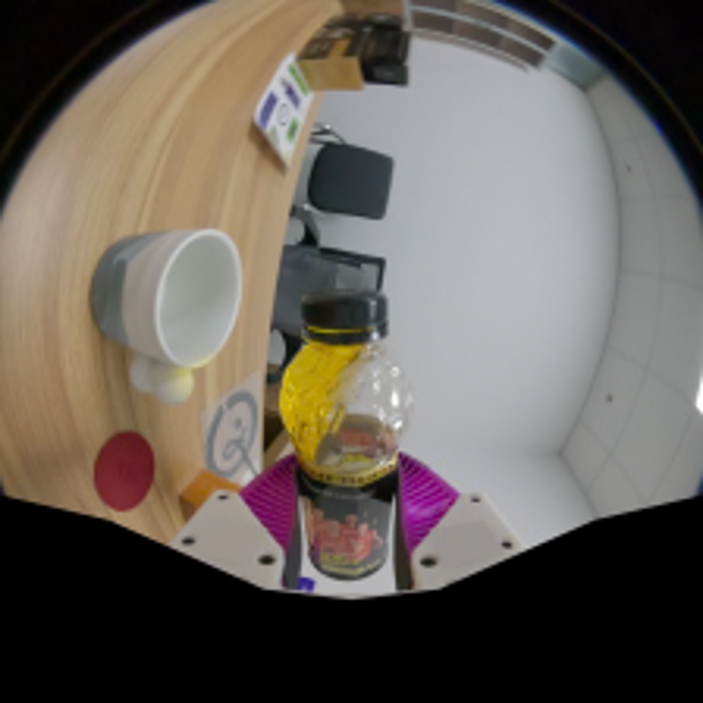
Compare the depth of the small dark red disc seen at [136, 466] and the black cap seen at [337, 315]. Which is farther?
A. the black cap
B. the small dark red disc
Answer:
B. the small dark red disc
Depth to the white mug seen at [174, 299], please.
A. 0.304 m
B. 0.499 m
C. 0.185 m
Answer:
C. 0.185 m
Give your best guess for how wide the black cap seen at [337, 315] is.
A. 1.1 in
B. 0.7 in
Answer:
B. 0.7 in
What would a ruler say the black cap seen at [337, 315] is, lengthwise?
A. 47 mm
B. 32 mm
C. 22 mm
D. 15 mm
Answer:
B. 32 mm
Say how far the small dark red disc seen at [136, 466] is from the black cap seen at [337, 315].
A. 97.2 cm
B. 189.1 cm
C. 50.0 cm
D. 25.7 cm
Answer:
D. 25.7 cm
